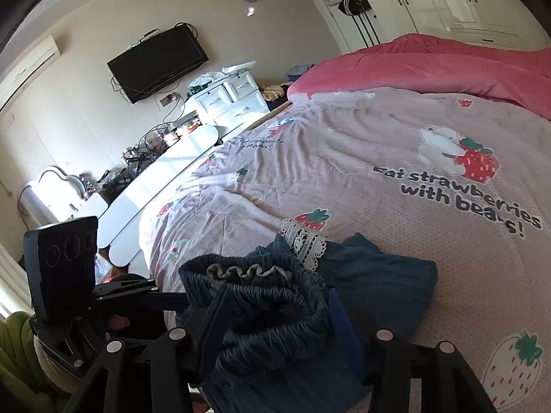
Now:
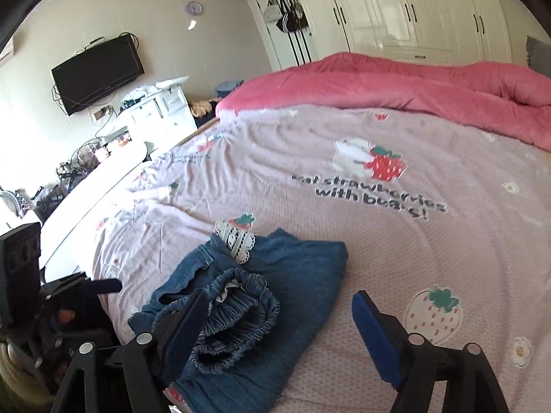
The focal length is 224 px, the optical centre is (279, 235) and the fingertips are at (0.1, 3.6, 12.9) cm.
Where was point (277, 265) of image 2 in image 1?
[350, 281]
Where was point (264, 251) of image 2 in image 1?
[337, 262]
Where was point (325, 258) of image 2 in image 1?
[410, 280]
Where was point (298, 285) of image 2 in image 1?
[372, 310]
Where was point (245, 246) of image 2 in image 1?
[313, 252]
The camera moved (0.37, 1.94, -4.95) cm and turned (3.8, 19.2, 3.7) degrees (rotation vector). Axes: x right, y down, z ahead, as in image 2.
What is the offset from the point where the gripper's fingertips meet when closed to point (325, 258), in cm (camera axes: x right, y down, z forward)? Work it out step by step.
Same point in image 1: (410, 280)
Lens distortion: too large to triangulate
Depth: about 21.7 cm
Right of the camera = (x - centre x) * depth / focal length = (325 - 279) * 21.7 / 224 = 4.5 cm
Down from the camera = (y - centre y) * depth / focal length = (258 - 235) * 21.7 / 224 = 2.2 cm
Offset = (right, down, depth) - fingertips = (4.5, 2.2, 21.7) - (0.1, 3.6, 12.9) = (4.4, -1.4, 8.8) cm
Between the fingers? no
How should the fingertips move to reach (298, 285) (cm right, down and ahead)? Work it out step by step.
Same point in image 1: (372, 310)
Lens distortion: too large to triangulate
Depth: about 21.2 cm
Right of the camera = (x - centre x) * depth / focal length = (298 - 279) * 21.2 / 224 = 1.8 cm
Down from the camera = (y - centre y) * depth / focal length = (285 - 235) * 21.2 / 224 = 4.7 cm
Offset = (right, down, depth) - fingertips = (1.8, 4.7, 21.2) - (0.1, 3.6, 12.9) = (1.7, 1.1, 8.3) cm
Between the fingers? no
